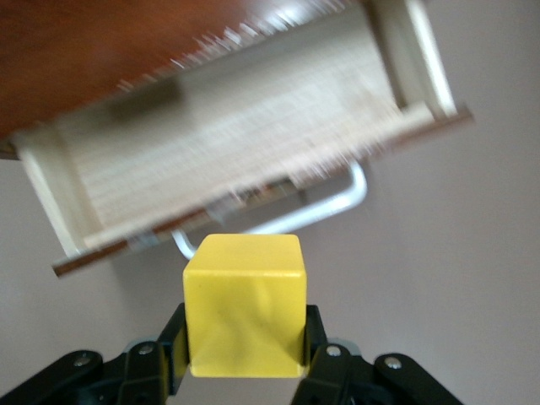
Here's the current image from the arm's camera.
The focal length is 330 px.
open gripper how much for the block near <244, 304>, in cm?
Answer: 5.0
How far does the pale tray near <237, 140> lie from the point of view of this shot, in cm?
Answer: 29.7
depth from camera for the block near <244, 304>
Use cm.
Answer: 13.3
